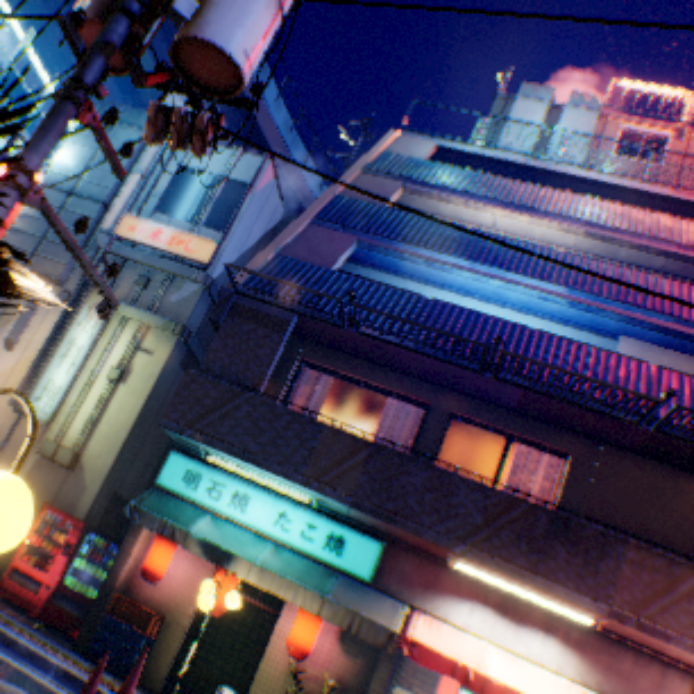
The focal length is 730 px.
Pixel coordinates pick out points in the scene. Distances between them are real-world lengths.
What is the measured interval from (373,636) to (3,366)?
36.4 ft

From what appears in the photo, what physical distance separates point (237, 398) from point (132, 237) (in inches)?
275

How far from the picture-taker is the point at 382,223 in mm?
17781

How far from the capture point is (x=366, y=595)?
1285cm

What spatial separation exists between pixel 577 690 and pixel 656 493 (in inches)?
144

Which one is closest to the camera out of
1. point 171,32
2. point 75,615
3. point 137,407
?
point 75,615

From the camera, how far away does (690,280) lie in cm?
1986

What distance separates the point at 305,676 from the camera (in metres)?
13.2

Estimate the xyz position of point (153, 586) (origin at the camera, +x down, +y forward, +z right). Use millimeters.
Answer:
(4634, 13821, -3830)

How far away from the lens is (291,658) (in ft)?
43.1

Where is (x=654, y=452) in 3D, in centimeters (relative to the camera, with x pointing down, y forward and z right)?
(177, 1387, 507)

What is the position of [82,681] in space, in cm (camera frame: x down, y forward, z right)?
(514, 1080, -410)

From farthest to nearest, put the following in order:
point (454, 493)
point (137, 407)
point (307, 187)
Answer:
point (307, 187), point (137, 407), point (454, 493)

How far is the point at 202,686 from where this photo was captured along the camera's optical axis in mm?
16015

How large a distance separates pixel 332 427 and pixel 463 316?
367 cm

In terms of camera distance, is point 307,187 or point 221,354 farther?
point 307,187

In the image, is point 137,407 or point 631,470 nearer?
point 631,470

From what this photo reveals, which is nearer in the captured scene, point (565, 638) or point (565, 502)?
point (565, 638)

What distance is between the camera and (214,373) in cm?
1376

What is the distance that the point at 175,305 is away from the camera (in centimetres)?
1757

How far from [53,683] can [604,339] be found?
1285 cm

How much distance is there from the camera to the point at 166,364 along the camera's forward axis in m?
17.0

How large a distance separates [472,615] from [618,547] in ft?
8.36
